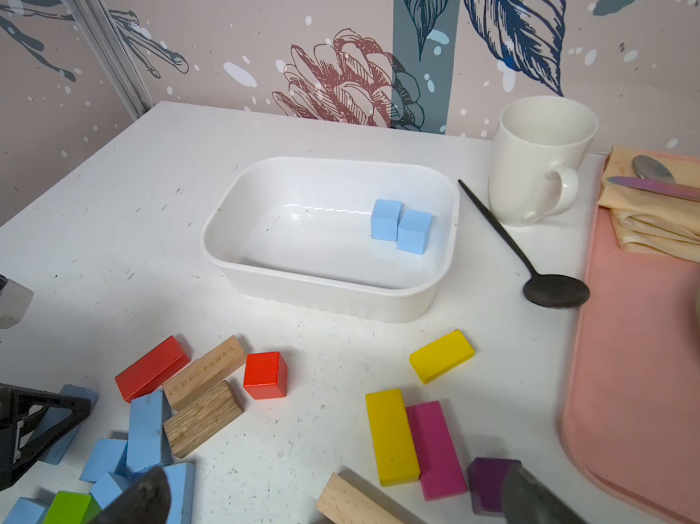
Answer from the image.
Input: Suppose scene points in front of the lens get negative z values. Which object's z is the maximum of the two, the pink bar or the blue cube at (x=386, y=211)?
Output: The pink bar
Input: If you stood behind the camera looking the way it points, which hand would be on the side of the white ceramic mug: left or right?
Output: Right
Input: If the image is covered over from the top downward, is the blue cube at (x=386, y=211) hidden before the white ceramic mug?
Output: No
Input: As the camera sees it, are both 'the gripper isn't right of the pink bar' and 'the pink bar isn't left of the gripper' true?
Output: Yes
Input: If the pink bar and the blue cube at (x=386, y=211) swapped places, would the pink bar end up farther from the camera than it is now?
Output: Yes
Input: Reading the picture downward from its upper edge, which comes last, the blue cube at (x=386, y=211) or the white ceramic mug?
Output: The blue cube
